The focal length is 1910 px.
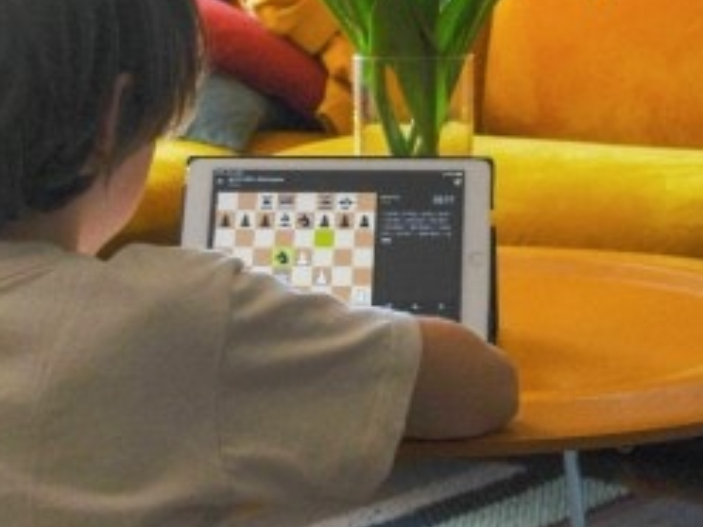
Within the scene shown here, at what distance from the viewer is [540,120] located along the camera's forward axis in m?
3.14

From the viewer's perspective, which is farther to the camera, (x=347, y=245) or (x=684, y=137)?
(x=684, y=137)

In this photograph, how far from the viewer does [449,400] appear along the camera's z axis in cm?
102

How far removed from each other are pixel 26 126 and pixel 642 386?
0.54 m

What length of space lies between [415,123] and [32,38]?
71 centimetres

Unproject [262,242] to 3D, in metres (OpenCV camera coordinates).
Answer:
(-0.06, -0.02, 1.38)

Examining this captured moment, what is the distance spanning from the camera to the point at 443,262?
52.7 inches

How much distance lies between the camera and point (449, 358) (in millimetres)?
999

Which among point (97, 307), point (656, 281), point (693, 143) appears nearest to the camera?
point (97, 307)

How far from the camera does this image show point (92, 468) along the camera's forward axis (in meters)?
0.84

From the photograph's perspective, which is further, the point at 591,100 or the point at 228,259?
the point at 591,100

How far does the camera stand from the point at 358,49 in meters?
1.55

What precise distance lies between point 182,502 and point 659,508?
1610mm

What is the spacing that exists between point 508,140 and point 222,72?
0.50 m

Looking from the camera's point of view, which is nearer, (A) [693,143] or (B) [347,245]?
(B) [347,245]

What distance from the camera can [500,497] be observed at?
2.44 meters

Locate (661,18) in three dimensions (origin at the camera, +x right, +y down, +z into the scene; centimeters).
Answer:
(49, -39, 298)

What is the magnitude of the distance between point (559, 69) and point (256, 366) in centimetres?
229

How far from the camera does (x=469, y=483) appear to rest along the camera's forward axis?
8.23 feet

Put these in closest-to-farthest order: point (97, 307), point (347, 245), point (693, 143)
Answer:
point (97, 307) → point (347, 245) → point (693, 143)

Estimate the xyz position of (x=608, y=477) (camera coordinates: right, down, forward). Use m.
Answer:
(0.35, 0.29, 2.56)

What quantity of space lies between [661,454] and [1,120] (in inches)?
74.2

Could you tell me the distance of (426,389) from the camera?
3.25 ft
